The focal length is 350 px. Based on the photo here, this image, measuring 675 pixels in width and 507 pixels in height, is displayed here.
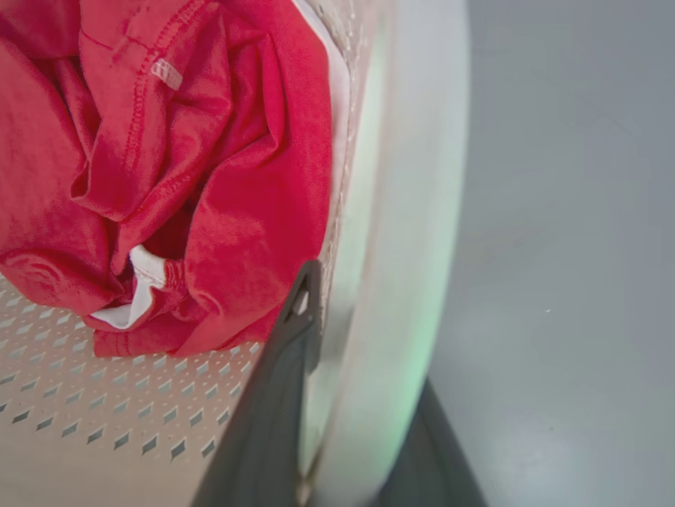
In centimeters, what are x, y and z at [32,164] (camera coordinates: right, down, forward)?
(-16.0, -4.7, 17.3)

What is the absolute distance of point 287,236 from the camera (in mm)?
177

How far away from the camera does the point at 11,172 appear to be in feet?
0.572

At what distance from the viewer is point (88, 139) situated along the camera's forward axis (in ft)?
0.558

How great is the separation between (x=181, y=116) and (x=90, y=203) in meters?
0.064

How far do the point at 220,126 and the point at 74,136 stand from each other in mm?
75

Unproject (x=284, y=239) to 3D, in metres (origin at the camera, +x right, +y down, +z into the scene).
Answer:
(-0.027, -0.007, 0.177)

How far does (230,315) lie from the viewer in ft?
0.587

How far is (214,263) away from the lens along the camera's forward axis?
0.562ft

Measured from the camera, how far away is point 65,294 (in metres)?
0.183

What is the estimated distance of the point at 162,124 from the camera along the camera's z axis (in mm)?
168

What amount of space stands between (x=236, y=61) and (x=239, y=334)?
14.8 cm

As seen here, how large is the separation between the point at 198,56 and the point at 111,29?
0.131 ft

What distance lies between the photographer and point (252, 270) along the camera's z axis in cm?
17.6

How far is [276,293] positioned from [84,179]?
0.381 feet

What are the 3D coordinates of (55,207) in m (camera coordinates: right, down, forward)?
(-0.151, -0.025, 0.179)

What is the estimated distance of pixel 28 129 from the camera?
0.553 feet

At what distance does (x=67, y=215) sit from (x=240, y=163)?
0.325 feet
